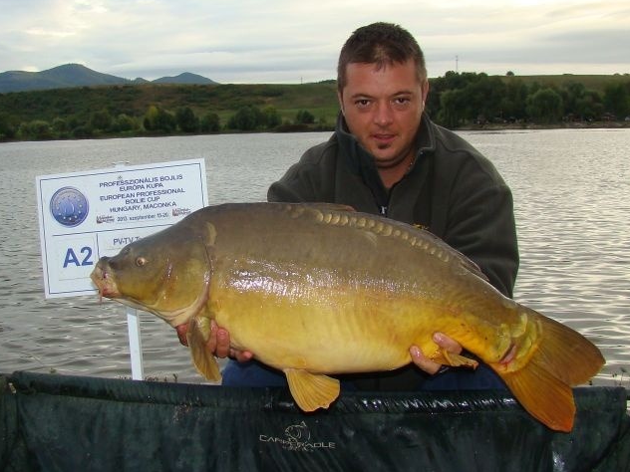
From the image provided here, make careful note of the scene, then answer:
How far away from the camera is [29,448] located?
2.40 m

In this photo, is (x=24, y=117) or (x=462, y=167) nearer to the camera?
(x=462, y=167)

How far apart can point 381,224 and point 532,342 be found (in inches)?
18.0

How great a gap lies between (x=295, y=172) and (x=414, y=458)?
3.75 ft

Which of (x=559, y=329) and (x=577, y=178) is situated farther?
(x=577, y=178)

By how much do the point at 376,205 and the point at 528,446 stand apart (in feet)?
3.20

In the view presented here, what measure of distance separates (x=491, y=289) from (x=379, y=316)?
28cm

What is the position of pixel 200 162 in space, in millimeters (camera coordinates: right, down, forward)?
(-427, -274, 2837)

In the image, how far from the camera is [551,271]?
761cm

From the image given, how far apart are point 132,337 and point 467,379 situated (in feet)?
4.04

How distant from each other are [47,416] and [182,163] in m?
1.00

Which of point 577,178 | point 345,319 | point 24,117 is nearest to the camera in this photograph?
point 345,319

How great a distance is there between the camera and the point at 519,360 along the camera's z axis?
6.21 ft

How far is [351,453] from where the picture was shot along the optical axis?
7.75 feet

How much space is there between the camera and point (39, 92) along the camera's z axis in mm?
62578

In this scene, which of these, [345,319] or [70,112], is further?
[70,112]

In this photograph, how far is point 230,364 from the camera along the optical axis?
9.22ft

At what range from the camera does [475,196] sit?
2634 mm

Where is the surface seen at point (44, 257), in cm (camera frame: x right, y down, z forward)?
(-100, 8, 279)

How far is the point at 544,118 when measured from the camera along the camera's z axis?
53573 mm

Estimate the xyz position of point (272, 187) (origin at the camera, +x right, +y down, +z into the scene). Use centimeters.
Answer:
(-16, -18, 285)

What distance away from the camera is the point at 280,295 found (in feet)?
6.12

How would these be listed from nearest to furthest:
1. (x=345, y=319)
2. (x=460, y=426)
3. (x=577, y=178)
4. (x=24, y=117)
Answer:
(x=345, y=319) → (x=460, y=426) → (x=577, y=178) → (x=24, y=117)
